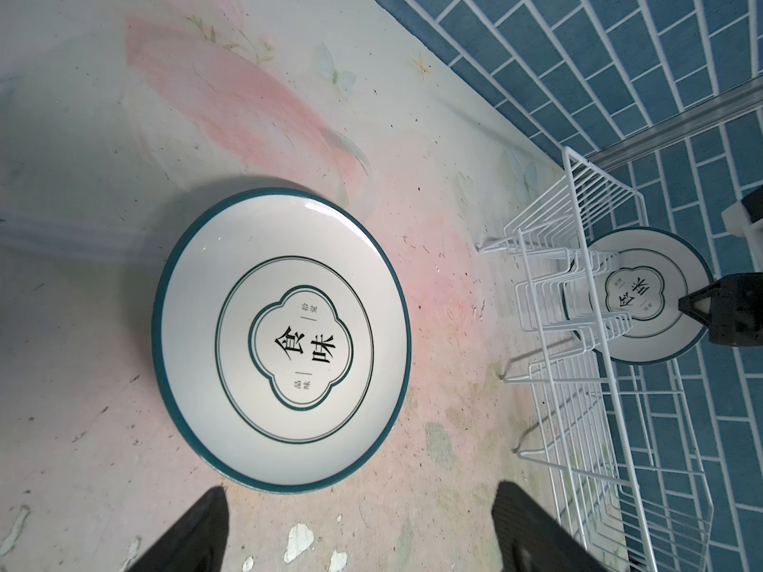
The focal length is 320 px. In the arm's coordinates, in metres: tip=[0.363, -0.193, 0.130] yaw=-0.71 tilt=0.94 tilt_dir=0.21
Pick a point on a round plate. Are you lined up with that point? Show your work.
Round plate: at (282, 328)
Where the gripper would land, going straight down: (224, 450)
Gap right in the image ≈ 0.031 m
Gap up in the image ≈ 0.069 m
Image right, in the arm's axes = (cos(yaw), sin(yaw)) = (cos(-0.71), sin(-0.71)) = (0.758, -0.652)
Image up, in the arm's axes = (-sin(yaw), cos(yaw)) = (0.652, 0.758)
Move = gap right · image right + gap up · image up = 0.031 · (0.758, -0.652) + 0.069 · (0.652, 0.758) = (0.068, 0.032) m
Goal = tip + move = (0.363, -0.193) + (0.068, 0.032) = (0.431, -0.161) m
Distance to move = √(0.068² + 0.032²) = 0.075 m
Lined up (within 0.02 m)? 0.075 ≥ 0.02, so no
